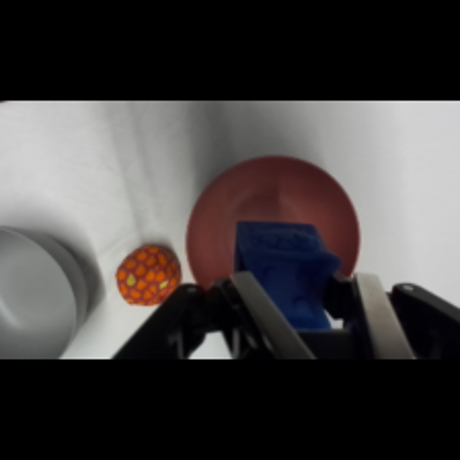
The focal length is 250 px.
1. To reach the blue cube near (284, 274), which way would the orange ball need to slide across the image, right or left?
Right
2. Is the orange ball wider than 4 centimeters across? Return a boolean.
True
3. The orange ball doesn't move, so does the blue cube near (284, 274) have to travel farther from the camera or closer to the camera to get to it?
Farther
